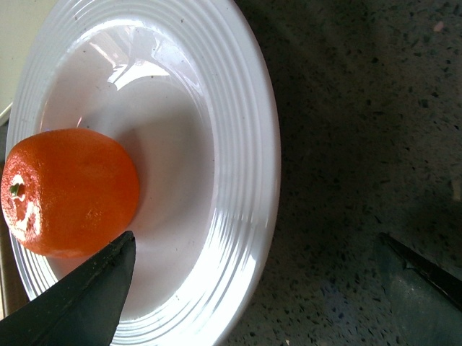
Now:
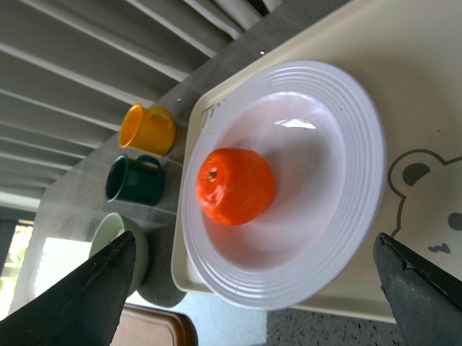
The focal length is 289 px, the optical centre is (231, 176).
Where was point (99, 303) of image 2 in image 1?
on the gripper
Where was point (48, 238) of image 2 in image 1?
out of view
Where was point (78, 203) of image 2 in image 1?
out of view
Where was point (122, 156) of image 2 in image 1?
out of view
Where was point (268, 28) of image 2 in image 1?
out of view
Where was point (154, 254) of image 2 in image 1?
out of view
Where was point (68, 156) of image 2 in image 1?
out of view
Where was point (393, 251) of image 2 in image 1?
on the gripper
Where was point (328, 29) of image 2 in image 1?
out of view
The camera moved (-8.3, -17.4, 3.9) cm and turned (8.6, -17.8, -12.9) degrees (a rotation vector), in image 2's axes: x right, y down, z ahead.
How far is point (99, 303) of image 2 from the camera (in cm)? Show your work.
In image 1: it moves with the camera, so can't triangulate
Depth by eye ≈ 7.6 cm
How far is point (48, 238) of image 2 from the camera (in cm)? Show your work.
In image 1: out of view, so can't triangulate
Depth by eye ≈ 92.7 cm
